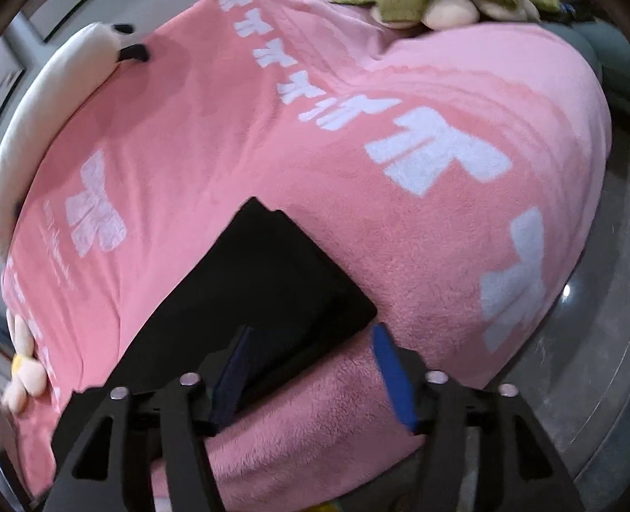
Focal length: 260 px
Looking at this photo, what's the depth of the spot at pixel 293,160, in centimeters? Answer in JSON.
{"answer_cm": 28.0}

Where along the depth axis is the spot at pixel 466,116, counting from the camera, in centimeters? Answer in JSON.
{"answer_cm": 17.7}

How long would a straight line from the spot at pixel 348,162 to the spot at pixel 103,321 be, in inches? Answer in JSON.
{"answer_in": 25.0}

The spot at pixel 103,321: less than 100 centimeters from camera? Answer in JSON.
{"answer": true}

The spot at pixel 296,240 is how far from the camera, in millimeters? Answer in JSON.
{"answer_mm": 167}

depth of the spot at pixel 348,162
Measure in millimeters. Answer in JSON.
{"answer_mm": 215}

